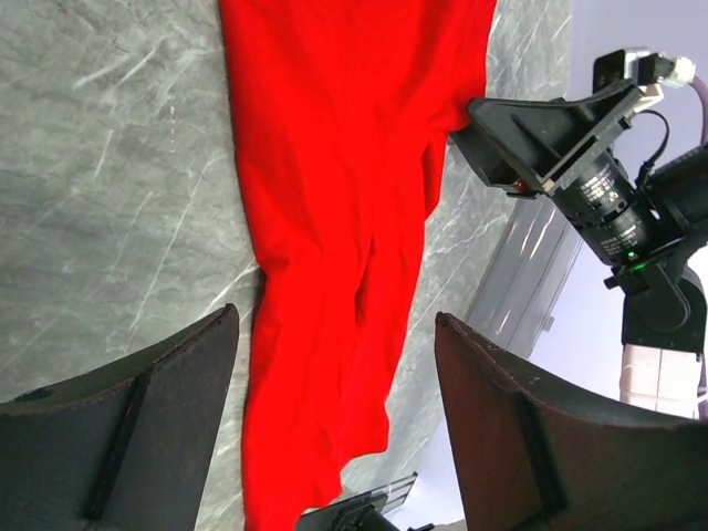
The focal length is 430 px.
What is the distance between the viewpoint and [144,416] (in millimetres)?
84

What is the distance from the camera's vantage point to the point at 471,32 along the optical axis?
1.057ft

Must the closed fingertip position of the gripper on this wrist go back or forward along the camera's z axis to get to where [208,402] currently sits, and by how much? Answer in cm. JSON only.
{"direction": "back", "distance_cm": 2.9}

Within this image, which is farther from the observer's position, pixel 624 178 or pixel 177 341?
pixel 624 178

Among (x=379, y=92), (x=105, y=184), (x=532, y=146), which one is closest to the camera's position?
(x=105, y=184)

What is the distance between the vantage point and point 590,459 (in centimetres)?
5.2

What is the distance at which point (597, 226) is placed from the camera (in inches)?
14.27

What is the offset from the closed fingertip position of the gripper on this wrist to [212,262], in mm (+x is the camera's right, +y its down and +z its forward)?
(-72, -21, 91)

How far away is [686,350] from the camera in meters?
0.35

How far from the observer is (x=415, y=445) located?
2.674 ft

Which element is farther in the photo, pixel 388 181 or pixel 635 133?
pixel 635 133

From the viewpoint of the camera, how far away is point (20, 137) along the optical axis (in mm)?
149

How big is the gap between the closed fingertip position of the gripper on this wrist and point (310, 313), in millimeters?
162

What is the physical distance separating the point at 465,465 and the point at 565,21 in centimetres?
62.2

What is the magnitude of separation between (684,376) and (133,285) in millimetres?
419

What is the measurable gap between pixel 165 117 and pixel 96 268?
0.07 metres

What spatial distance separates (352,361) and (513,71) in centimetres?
36.0

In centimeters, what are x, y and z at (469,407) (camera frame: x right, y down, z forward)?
(2.9, 3.4, 10.6)

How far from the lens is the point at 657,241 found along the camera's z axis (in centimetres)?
35.4

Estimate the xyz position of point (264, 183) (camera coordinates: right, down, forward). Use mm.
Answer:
(-48, -46, 236)

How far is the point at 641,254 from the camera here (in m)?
0.36

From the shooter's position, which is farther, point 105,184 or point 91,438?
point 105,184

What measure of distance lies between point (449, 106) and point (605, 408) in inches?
12.24

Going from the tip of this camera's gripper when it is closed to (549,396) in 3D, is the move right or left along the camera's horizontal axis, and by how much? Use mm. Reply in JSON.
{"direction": "right", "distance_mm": 42}

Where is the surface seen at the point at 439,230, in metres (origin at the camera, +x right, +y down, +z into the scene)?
(0.097, -0.042, 0.483)

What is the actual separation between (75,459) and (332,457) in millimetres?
415

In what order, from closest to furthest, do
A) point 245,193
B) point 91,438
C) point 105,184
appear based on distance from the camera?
point 91,438, point 105,184, point 245,193
